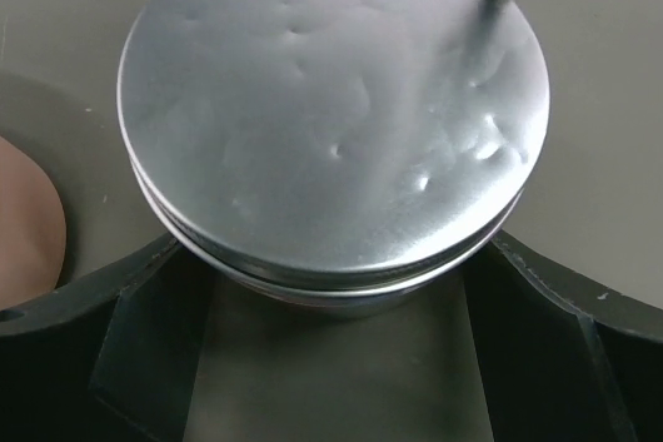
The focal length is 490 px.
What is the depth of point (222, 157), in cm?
8.3
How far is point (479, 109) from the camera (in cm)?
8.7
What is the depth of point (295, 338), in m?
0.140
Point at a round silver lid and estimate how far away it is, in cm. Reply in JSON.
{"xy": [320, 119], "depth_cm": 8.6}
